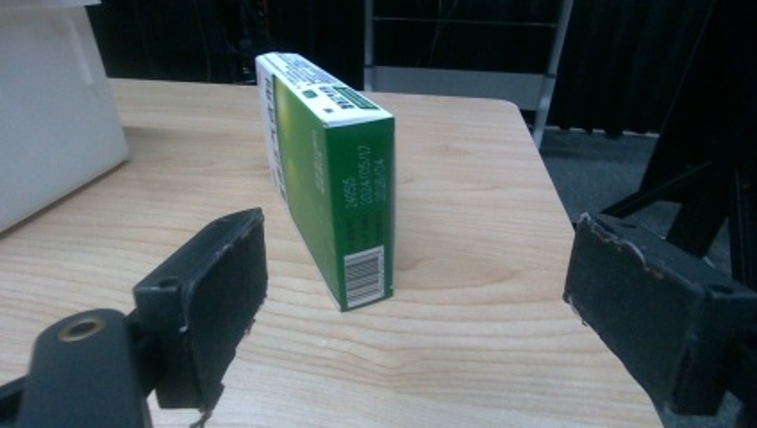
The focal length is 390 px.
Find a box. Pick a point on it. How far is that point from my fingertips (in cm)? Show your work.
Where the fingertips would meet: pixel (408, 236), depth ≈ 11.2 cm
Box: pixel (329, 129), depth ≈ 13.7 cm
Ahead = object depth − fingertip depth = 13.7 − 11.2 = 2.5 cm
Right of the fingertips ≈ -2.6 cm
Down from the fingertips ≈ -3.6 cm
Straight-line distance = √(ahead² + right² + down²) = √(2.5² + (-2.6)² + (-3.6)²) = 5.1 cm
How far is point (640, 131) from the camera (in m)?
1.804
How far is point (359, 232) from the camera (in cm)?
16.4
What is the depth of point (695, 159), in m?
1.045
